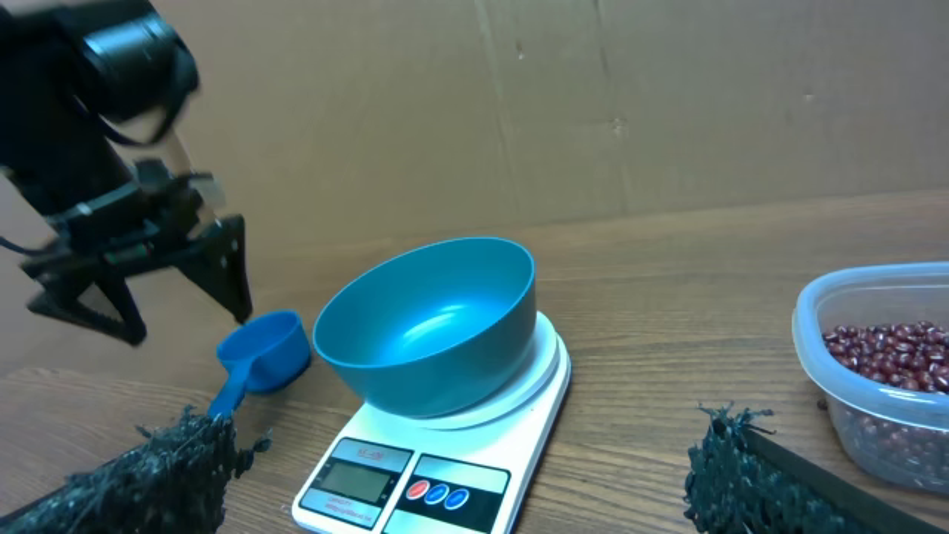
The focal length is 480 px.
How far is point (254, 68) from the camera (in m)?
0.758
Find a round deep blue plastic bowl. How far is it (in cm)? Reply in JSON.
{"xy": [423, 328], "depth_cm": 42.3}
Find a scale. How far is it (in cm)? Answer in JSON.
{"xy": [412, 475], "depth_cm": 31.2}
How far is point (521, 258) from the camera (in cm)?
36.1
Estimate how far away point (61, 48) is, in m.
0.280
